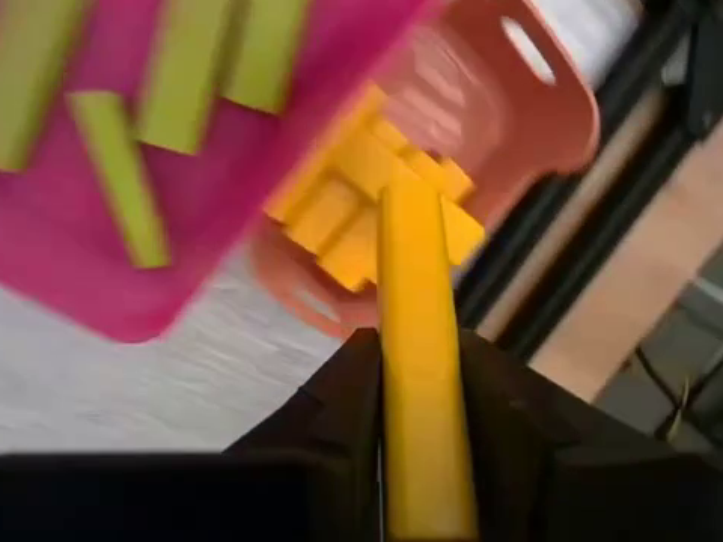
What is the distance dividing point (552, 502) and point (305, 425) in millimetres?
32

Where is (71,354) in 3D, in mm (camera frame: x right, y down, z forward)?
(-153, 44, 258)

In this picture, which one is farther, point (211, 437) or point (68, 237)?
point (211, 437)

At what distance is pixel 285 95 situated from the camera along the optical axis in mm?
221

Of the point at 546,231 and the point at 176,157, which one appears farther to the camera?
the point at 546,231

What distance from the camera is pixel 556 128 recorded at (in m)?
0.234

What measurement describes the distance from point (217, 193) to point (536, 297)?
0.210m

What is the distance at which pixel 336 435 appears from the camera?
0.204 feet

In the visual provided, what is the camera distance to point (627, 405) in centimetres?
177.3

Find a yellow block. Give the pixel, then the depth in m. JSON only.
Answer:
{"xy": [419, 362], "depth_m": 0.081}

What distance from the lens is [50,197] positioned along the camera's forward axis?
0.730ft

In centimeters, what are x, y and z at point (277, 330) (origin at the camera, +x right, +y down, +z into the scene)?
(-4.9, 3.5, 28.8)

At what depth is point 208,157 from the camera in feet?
0.767

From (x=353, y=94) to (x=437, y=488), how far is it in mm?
145

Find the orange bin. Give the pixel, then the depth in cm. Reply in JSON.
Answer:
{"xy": [515, 106], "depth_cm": 25.3}

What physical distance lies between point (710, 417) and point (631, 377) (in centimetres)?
48.9

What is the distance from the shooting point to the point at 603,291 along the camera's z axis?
13.79 inches

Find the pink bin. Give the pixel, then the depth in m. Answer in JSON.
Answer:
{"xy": [64, 271], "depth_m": 0.206}

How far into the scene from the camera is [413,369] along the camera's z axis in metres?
0.080

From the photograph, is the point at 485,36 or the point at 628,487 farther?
the point at 485,36
